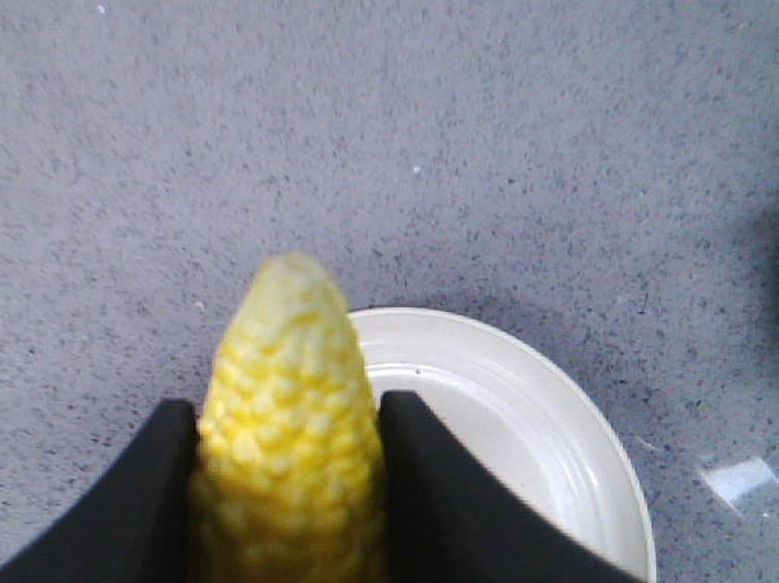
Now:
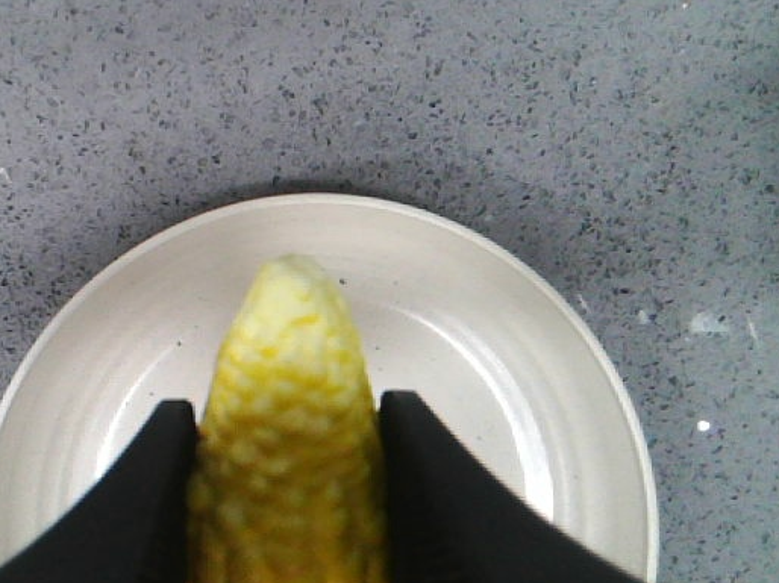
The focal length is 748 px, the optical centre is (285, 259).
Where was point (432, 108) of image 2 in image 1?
[474, 260]
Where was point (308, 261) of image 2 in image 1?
moved
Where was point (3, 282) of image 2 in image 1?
[196, 374]
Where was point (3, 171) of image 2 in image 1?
[199, 305]
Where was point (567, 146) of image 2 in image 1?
[569, 283]
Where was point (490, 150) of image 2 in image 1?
[515, 287]
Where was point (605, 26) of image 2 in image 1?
[588, 207]
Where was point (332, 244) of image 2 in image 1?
[409, 342]
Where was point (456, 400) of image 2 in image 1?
[503, 455]
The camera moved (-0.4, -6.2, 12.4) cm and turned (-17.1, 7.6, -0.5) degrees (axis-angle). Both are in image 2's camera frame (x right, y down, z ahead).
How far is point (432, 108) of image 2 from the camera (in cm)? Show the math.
Same point in image 1: (474, 260)
Lens distortion: small
Corrected for the turn = (474, 260) rotated by (17.1, -7.6, 0.5) degrees = (378, 34)
Shift in y = 34 - 108 = -74 px
Pixels from centre = 34 - 259 = -225 px
Depth = (focal length × move down - pixels from centre × move ahead) / shift = (748 × (-6.2) - (-225) × 12.4) / (-74) = (-4637.6 - (-2790)) / (-74) = -1847.6 / (-74) = 25.0 cm
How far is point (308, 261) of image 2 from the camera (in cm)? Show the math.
Same point in image 1: it moved, so can't triangulate
Estimated depth ≈ 11.8 cm
